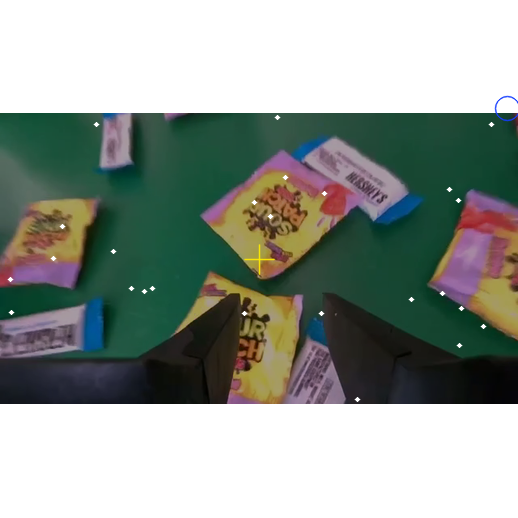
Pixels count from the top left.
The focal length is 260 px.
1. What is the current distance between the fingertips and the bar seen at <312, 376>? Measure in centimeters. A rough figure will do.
Looks like 5 cm.
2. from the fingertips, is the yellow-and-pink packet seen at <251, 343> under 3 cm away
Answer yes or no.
No.
